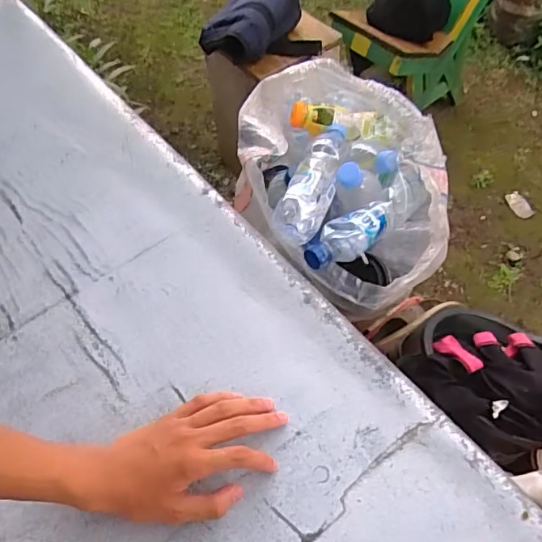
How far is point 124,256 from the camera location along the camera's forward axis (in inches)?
23.06

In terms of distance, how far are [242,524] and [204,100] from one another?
183.3 cm

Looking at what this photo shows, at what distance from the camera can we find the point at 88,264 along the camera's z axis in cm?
58.6

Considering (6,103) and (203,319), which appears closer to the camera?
(203,319)

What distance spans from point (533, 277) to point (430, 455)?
136.5 cm

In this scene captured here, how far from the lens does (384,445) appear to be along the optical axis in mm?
477

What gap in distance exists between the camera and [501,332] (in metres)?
0.853

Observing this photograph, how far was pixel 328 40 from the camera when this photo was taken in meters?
1.472

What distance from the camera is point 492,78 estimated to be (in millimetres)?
2270

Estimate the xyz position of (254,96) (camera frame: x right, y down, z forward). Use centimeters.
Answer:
(-2.7, -28.6, 84.0)

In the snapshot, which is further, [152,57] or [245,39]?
[152,57]

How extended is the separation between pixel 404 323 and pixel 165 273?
2.013ft

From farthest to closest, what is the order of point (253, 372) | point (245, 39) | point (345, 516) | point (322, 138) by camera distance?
point (245, 39) > point (322, 138) > point (253, 372) > point (345, 516)

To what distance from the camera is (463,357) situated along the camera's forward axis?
762mm

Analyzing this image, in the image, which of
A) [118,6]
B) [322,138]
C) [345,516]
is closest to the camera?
[345,516]

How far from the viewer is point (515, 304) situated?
1.574m

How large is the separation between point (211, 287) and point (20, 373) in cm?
21.3

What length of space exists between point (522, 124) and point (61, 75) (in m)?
1.922

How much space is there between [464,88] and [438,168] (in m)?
1.726

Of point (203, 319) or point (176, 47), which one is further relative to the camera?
point (176, 47)

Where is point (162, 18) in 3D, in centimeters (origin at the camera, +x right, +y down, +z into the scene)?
(-52.5, -122.0, 247.4)

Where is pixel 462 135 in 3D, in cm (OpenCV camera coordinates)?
(75.0, -53.1, 200.8)

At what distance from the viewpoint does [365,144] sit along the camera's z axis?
827 mm
